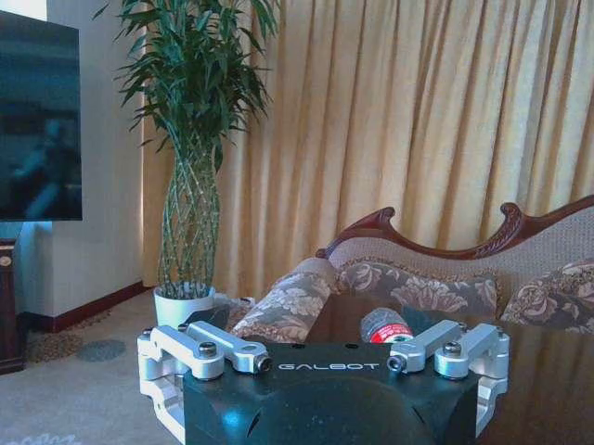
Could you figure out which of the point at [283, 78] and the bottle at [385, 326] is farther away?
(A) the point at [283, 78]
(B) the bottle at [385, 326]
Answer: (A) the point at [283, 78]
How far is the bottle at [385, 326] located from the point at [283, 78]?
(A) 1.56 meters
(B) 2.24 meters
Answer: (B) 2.24 meters
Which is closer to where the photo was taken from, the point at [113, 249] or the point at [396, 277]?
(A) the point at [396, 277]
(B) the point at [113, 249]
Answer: (A) the point at [396, 277]
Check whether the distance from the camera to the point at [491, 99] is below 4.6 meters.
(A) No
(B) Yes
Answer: (B) Yes
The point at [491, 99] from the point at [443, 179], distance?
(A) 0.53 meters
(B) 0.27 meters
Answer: (A) 0.53 meters
